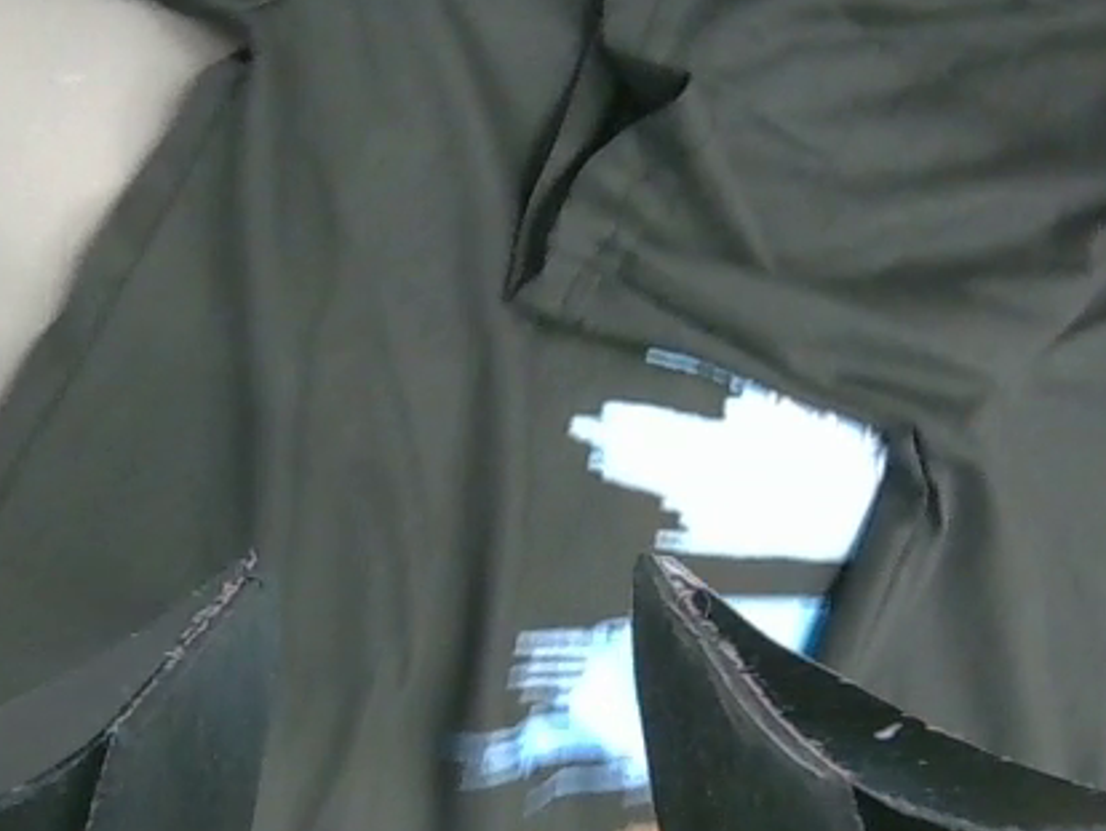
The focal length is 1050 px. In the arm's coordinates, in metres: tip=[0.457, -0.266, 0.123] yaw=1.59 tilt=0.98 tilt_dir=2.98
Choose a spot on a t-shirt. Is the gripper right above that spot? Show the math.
T-shirt: at (623, 207)
Where the gripper would land: (349, 569)
Gap right in the picture ≈ 0.066 m
Gap up in the picture ≈ 0.087 m
Picture right, in the arm's axes = (cos(yaw), sin(yaw)) = (cos(1.59), sin(1.59)) = (-0.019, 1.000)
Picture up, in the arm's axes = (-sin(yaw), cos(yaw)) = (-1.000, -0.019)
Move = gap right × picture right + gap up × picture up = 0.066 × (-0.019, 1.000) + 0.087 × (-1.000, -0.019) = (-0.088, 0.064) m
Goal = tip + move = (0.457, -0.266) + (-0.088, 0.064) = (0.369, -0.202) m
Length of the move = √((-0.088)² + 0.064²) = 0.109 m
Lined up (within 0.02 m)? 0.109 ≥ 0.02, so no
